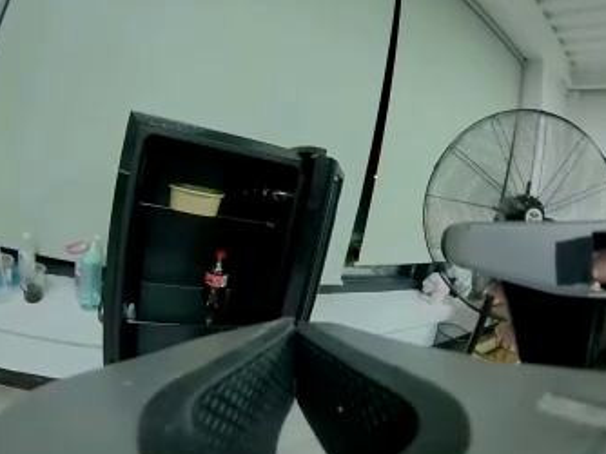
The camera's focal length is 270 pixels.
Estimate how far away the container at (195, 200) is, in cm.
56.7
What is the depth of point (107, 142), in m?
0.889
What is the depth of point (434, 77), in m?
1.499
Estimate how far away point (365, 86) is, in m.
1.296
